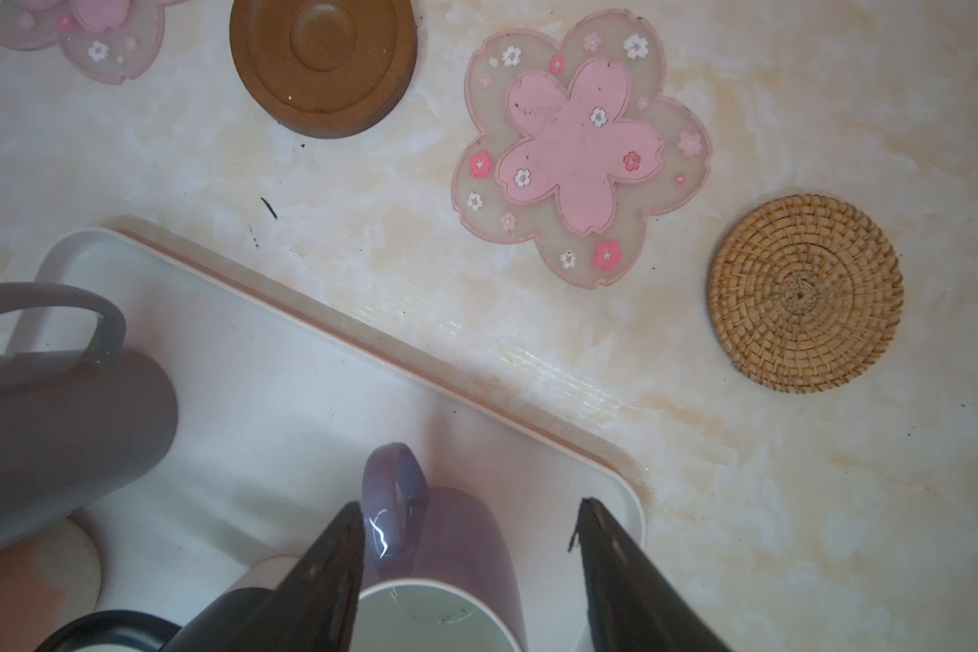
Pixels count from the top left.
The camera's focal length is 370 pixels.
### If the flower coaster at (587, 155) stays perfectly still, does the gripper have to move to the right to line up with it?
Yes.

### Is advancing the gripper 0.3 metres enough to take its fingertips past the brown round disc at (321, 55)?
Yes.

### Determine whether the gripper lies to the right or left of the brown round disc in image coordinates.
Right.

### Considering only up and down in the image, which one takes the gripper toward the brown round disc?
Up.

### right or left: where does the flower coaster at (587, 155) have to go to get to the tan rattan coaster at (805, 276)?
Right.

### In the image, to move the tan rattan coaster at (805, 276) to the flower coaster at (587, 155), is the direction down or up?
Up.

